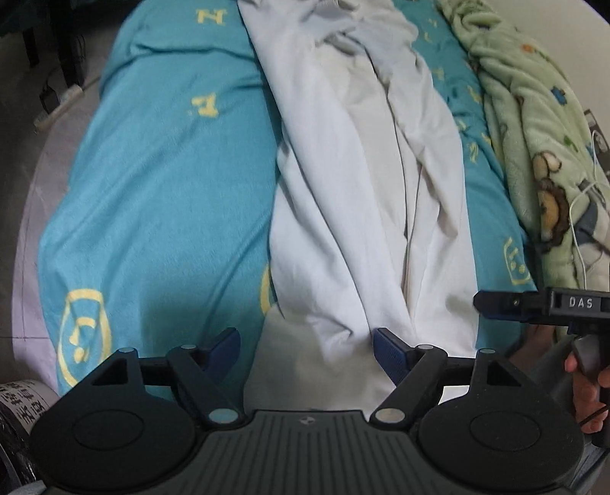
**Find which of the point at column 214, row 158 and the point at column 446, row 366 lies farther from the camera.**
the point at column 214, row 158

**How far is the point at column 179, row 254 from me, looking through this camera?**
around 0.191 metres

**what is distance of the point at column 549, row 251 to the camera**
around 0.370 metres

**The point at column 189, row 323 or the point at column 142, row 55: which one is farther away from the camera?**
the point at column 142, row 55

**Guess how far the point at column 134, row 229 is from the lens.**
around 0.183 metres

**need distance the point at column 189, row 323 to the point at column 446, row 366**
around 0.162 metres

